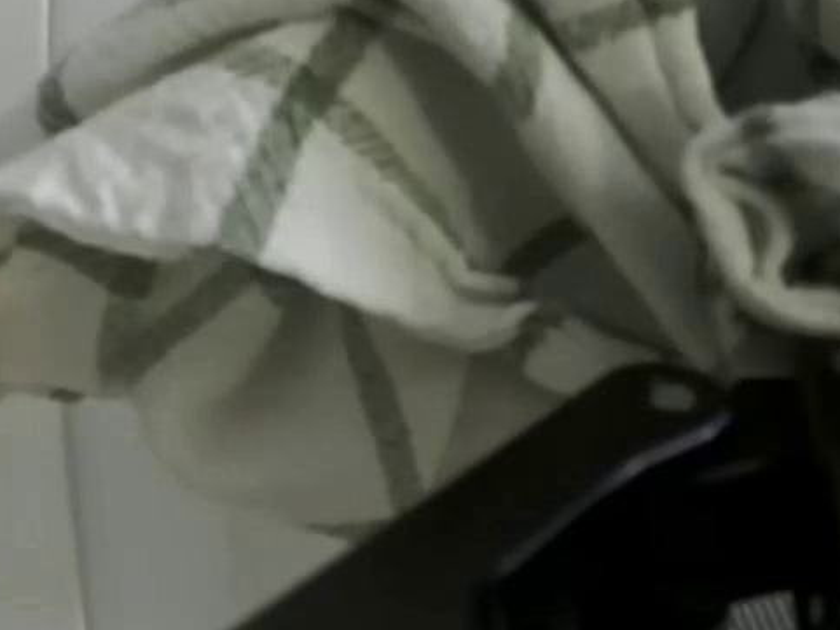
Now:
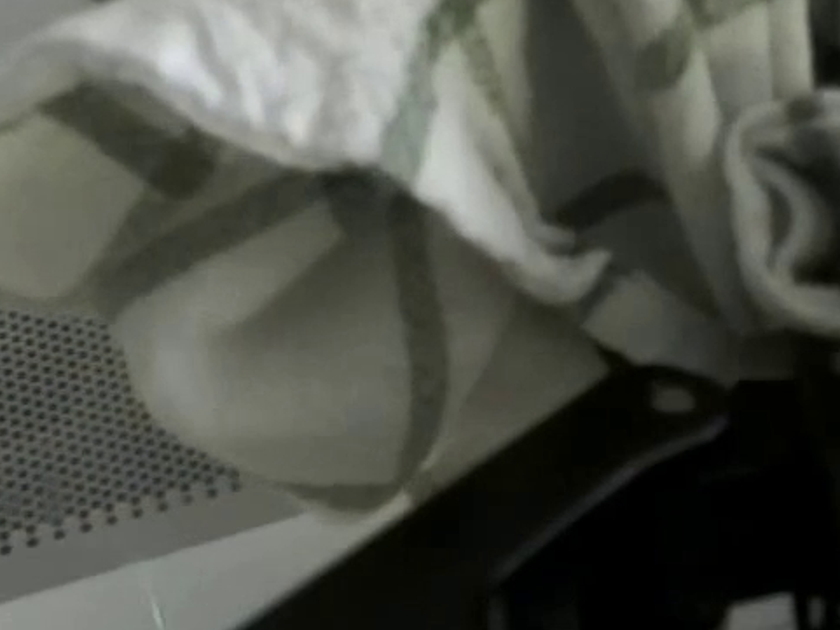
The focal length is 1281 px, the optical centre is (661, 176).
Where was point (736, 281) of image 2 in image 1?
moved
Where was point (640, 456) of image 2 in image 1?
on the gripper
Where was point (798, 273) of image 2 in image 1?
moved
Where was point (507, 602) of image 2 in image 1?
on the gripper
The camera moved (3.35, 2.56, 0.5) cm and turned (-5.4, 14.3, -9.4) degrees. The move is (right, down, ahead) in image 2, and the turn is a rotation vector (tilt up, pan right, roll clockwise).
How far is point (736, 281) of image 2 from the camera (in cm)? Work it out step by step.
In image 1: it moved, so can't triangulate
Depth by eye: about 13.8 cm
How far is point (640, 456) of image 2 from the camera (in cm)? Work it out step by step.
In image 1: it moves with the camera, so can't triangulate
Depth by eye: about 11.0 cm
